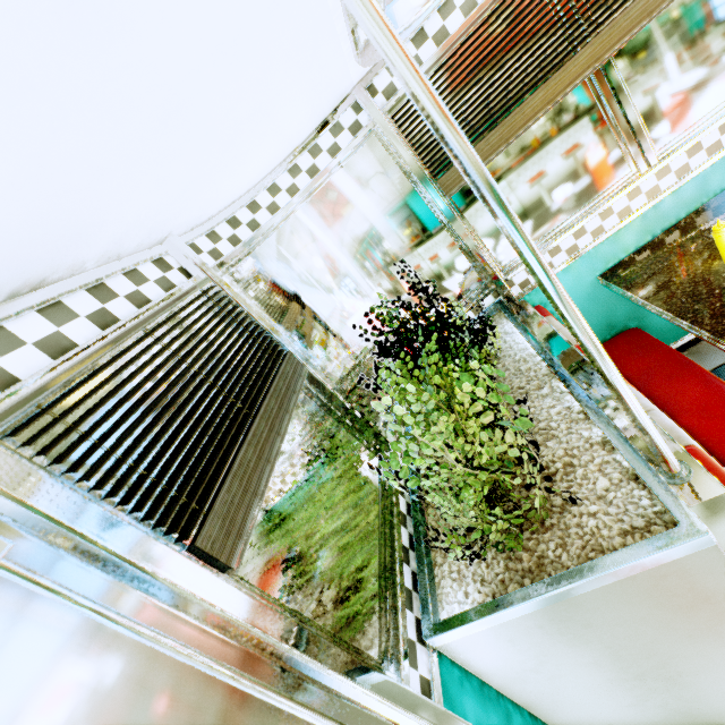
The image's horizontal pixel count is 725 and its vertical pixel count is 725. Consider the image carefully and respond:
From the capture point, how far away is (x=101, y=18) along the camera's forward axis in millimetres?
470

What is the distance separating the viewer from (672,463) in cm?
109

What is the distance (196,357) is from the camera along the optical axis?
3.74 feet

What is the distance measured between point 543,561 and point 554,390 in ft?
2.45

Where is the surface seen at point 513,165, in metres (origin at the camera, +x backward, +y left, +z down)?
(-2.12, -0.89, -1.15)

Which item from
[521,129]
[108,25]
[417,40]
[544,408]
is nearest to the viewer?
[108,25]

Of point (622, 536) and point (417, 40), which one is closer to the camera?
point (622, 536)

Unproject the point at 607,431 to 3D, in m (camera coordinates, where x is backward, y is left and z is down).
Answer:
(-1.26, -0.85, 0.24)

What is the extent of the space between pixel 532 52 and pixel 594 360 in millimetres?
1825

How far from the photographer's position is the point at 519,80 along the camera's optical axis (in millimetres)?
1900

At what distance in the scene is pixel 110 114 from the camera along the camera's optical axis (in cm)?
63

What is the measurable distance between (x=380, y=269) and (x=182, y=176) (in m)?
1.40

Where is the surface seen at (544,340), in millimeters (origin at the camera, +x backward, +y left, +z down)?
(-2000, -1003, -122)

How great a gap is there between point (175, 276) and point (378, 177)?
1.39 meters

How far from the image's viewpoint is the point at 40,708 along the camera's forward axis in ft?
1.70

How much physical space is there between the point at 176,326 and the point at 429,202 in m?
1.70

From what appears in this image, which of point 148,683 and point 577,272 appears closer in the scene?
point 148,683

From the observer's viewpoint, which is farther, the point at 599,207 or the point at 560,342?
the point at 599,207

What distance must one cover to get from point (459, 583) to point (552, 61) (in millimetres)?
2466

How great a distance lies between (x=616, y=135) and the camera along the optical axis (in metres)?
2.03

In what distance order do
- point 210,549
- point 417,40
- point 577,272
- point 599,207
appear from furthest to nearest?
point 577,272 → point 599,207 → point 417,40 → point 210,549

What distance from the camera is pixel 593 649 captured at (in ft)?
3.85

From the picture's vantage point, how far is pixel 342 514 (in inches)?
53.9
